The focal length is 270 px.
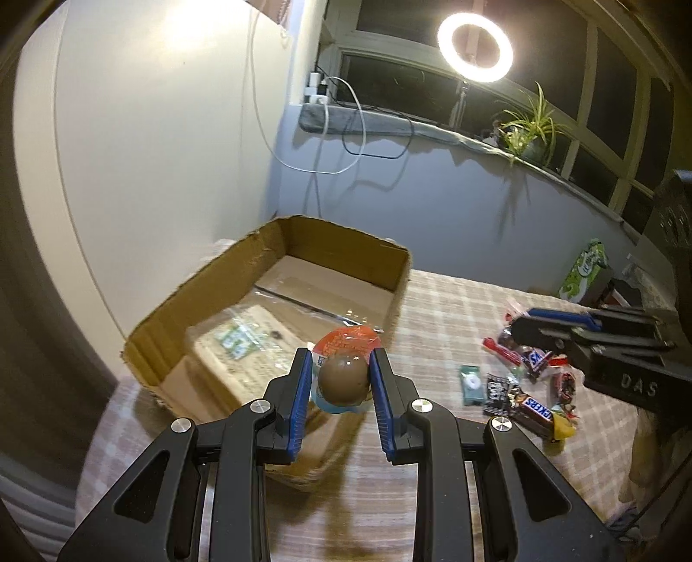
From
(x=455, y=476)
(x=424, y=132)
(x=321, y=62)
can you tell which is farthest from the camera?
(x=321, y=62)

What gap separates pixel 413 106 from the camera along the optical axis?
1.150 m

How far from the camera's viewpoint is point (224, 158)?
0.358m

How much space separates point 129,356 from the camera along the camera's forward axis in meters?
0.145

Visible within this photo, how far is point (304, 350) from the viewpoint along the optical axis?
11.7 cm

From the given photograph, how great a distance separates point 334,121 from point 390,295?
51.9 centimetres

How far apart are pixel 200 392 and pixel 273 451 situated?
6.46 inches

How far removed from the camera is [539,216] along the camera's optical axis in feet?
2.246

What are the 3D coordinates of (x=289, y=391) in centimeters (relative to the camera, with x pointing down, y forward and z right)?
(3.7, 8.8, -1.8)

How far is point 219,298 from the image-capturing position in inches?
9.78

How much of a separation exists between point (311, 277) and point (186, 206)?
19.1 cm

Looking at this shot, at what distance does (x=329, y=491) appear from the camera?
0.489ft

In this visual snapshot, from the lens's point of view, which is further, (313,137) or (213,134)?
(313,137)

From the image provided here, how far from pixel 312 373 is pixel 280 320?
0.109 metres

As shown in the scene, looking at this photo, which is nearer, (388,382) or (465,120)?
(388,382)

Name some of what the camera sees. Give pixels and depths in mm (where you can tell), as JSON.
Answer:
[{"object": "checked table", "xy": [432, 311], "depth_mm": 317}, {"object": "box", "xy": [346, 247], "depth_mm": 323}, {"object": "brown egg snack", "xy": [343, 380], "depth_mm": 110}, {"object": "green sachet", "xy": [471, 382], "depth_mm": 235}, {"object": "clear packet", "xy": [242, 346]}]

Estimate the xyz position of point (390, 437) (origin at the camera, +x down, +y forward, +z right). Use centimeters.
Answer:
(4.5, 6.9, 1.5)

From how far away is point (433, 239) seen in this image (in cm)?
78.7
